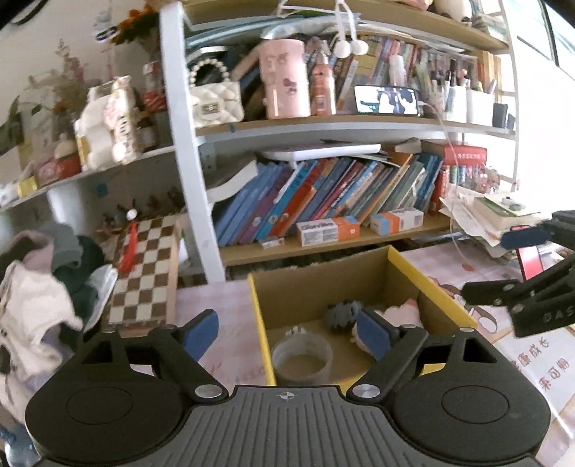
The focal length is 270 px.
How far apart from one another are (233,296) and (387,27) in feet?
2.310

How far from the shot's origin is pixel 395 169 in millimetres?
625

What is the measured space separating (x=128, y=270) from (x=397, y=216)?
24.43 inches

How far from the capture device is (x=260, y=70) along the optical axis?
0.471m

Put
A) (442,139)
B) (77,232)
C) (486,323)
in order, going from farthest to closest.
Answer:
(442,139) > (77,232) > (486,323)

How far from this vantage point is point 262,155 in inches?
23.67

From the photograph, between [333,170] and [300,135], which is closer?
[333,170]

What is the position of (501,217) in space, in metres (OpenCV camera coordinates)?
(0.500, -0.071, 0.481)

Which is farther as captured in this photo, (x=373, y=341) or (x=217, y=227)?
(x=217, y=227)

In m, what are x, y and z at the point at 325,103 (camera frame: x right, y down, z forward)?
(0.074, -0.289, 0.479)

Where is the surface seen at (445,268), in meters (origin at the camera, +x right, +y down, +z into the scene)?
(0.359, 0.047, 0.539)

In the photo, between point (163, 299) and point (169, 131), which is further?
point (169, 131)

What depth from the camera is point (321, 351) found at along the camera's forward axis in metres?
0.361

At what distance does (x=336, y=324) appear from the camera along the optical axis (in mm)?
400

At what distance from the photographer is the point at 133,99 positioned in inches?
17.04

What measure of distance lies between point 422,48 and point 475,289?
68.0cm

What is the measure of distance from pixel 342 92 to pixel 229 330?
552 millimetres

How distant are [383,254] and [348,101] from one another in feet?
1.194

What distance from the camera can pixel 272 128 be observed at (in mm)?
571

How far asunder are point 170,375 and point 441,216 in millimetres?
797

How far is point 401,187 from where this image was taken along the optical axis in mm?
655

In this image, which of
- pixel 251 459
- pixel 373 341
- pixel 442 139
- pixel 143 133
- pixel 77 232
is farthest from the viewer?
pixel 442 139

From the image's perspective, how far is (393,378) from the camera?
6.2 cm
